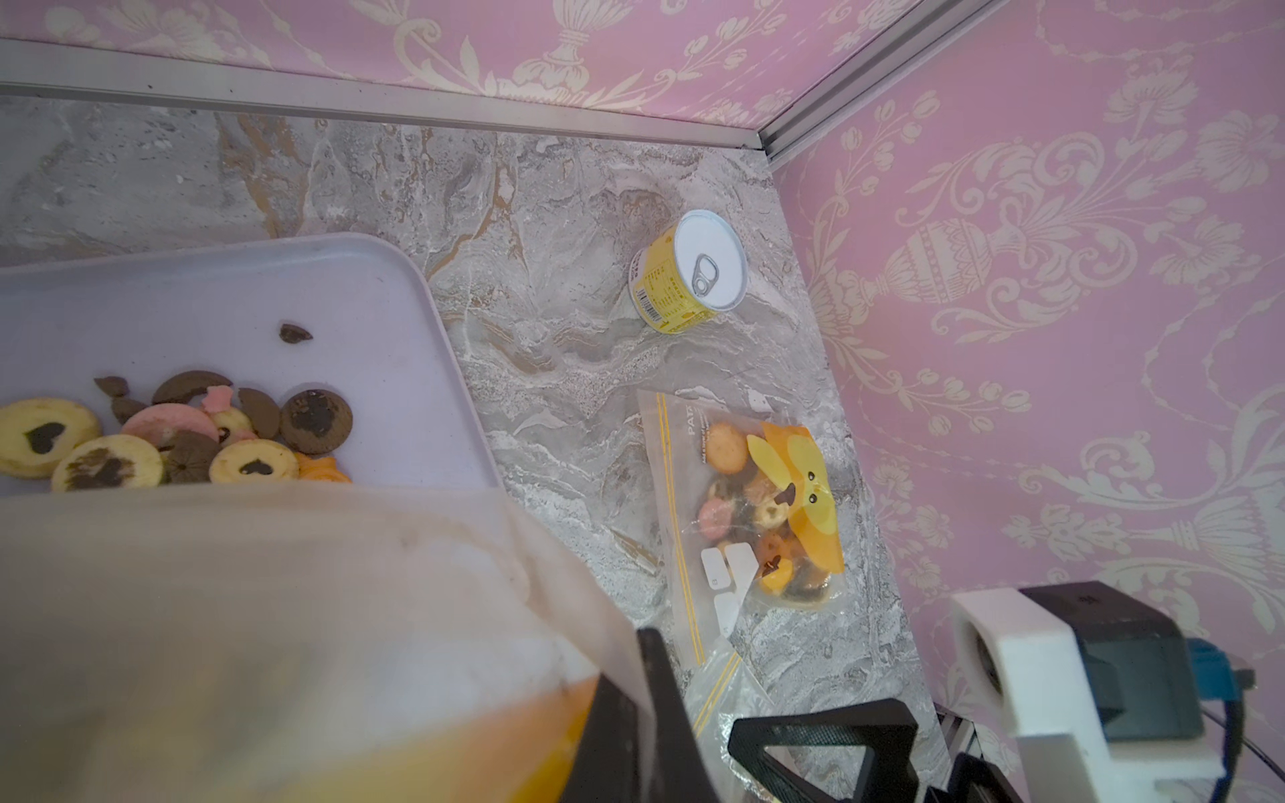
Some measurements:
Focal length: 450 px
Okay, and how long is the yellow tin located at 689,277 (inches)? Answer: The true length of the yellow tin located at 689,277, not its pixel size, is 3.7 inches.
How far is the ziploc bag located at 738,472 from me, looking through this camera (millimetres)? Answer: In this image, the depth of the ziploc bag located at 738,472 is roughly 368 millimetres.
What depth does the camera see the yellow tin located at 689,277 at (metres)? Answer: The estimated depth of the yellow tin located at 689,277 from the camera is 0.327 metres.
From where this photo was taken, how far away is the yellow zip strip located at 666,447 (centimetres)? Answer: The yellow zip strip located at 666,447 sits 34.3 centimetres from the camera.
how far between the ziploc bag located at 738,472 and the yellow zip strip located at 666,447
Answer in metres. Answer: The distance of the ziploc bag located at 738,472 from the yellow zip strip located at 666,447 is about 0.069 metres.
